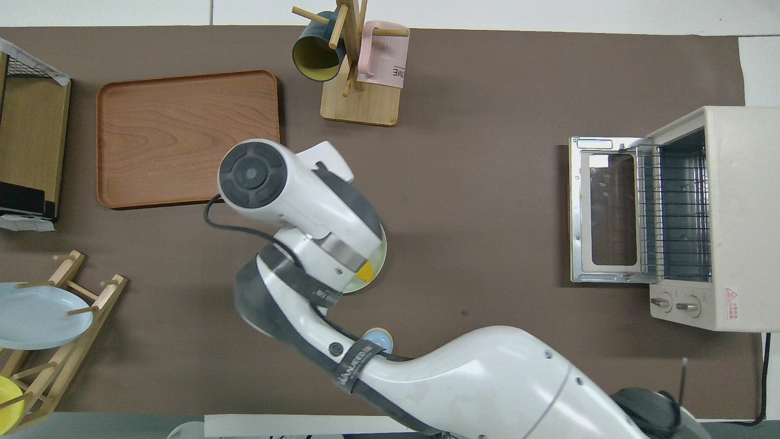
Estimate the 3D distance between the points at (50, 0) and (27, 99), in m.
0.23
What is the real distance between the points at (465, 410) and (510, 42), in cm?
77.8
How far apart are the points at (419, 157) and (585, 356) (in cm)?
52.3
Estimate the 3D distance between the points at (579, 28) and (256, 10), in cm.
68.8
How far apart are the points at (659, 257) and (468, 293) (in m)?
0.37
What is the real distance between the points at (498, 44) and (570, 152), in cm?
27.6
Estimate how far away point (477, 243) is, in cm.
84.6
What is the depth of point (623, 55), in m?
0.89
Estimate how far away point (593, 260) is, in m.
0.82
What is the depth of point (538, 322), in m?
0.84
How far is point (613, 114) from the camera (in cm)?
87.6
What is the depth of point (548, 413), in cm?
33.5
